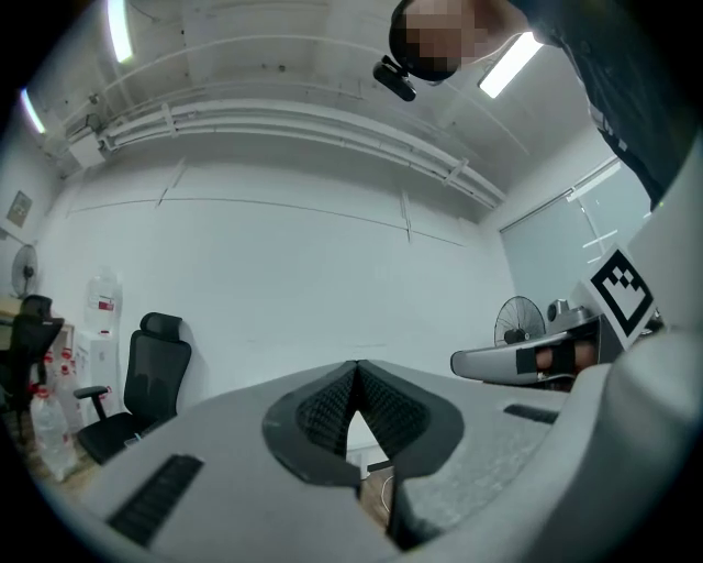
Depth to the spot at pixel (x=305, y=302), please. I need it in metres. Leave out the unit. 1.173
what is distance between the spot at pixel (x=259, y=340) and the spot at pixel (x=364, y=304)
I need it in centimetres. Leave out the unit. 80.6
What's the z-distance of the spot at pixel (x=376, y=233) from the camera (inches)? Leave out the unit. 60.0
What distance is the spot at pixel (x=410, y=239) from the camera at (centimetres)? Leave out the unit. 162.7
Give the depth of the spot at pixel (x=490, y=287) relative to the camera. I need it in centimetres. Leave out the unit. 182.1
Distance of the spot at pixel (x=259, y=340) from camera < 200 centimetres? yes
